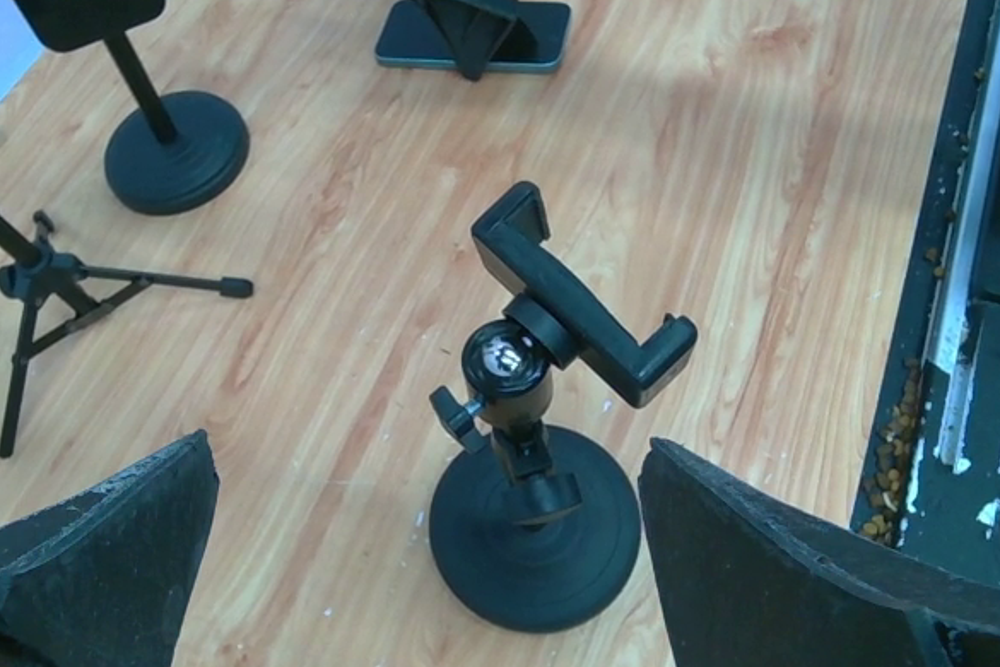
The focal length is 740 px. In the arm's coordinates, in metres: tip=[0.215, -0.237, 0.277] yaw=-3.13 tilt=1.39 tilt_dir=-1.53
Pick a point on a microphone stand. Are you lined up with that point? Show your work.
Microphone stand: pixel (45, 272)
Spot straight below the gripper: (521, 641)
Gap right in the picture ≈ -0.268 m
Gap up in the picture ≈ 0.203 m
Picture right, in the arm's axes = (cos(yaw), sin(yaw)) = (cos(-3.13), sin(-3.13)) = (-1.000, -0.012)
Picture up, in the arm's axes = (-sin(yaw), cos(yaw)) = (0.012, -1.000)
Move = gap right · picture right + gap up · picture up = -0.268 · (-1.000, -0.012) + 0.203 · (0.012, -1.000) = (0.270, -0.200) m
Target = tip + move = (0.215, -0.237) + (0.270, -0.200) = (0.485, -0.437) m
Distance to move = √(0.270² + (-0.200)²) = 0.336 m
Lined up (within 0.02 m)? 0.336 ≥ 0.02, so no
